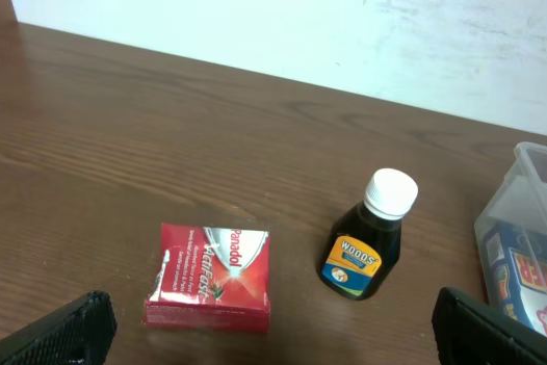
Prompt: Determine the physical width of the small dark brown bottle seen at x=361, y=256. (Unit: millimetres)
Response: 46 millimetres

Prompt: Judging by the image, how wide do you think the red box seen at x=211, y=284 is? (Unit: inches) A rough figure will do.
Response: 3 inches

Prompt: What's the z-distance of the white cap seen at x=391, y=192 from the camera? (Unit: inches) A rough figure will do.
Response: 8 inches

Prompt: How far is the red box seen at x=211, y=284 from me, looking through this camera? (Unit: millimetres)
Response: 233 millimetres

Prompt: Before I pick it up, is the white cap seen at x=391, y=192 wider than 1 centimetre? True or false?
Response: true

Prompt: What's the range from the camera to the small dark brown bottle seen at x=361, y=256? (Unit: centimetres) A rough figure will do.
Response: 24 centimetres

